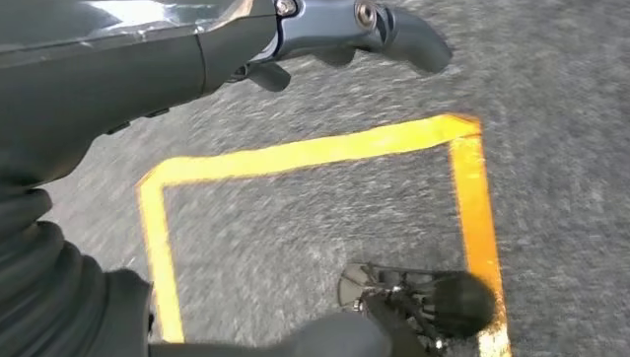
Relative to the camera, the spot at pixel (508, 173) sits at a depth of 283 mm.
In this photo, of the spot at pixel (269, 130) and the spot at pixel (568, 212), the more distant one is the spot at pixel (269, 130).
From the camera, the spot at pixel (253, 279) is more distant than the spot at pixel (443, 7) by 64 mm.
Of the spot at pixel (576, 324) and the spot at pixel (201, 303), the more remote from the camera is the spot at pixel (201, 303).
